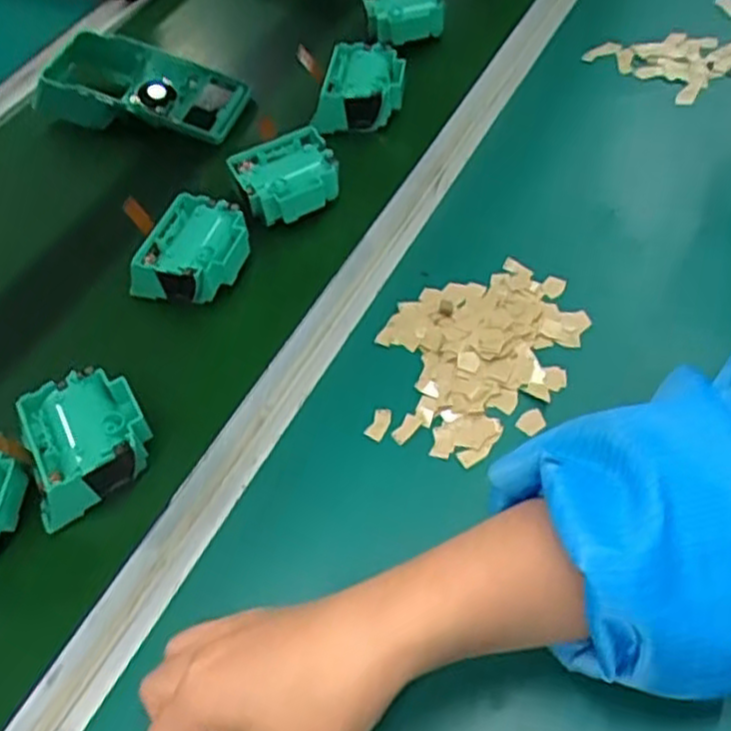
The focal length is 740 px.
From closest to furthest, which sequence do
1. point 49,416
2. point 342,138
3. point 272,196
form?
point 49,416 → point 272,196 → point 342,138

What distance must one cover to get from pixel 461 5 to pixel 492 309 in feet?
1.210

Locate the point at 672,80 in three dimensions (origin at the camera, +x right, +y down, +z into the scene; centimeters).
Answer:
(25.0, -23.2, 60.4)

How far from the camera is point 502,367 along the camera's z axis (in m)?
0.463

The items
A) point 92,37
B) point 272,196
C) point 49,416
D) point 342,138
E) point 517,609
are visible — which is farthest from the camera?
point 92,37

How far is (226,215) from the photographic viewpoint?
526mm

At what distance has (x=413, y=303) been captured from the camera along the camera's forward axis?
0.501m

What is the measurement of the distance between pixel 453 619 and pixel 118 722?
19.8cm

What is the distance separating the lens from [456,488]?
0.425m

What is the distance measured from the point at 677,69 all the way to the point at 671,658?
0.504m

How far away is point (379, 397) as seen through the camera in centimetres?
46.4

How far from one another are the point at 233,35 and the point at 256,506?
60.5 centimetres

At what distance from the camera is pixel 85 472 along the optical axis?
41.6 cm

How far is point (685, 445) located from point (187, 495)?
0.908ft

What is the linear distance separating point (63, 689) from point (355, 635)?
18.4 cm

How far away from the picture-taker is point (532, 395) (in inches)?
17.76

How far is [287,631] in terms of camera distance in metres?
0.307

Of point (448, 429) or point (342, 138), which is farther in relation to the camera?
point (342, 138)

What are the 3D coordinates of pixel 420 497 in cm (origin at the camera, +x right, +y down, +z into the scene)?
(3.2, 7.7, 42.9)

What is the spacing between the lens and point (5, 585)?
0.439 meters

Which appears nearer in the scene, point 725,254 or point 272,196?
point 272,196

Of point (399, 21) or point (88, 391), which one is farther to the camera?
point (399, 21)

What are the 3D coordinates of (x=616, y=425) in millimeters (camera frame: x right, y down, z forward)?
(111, 27, 326)
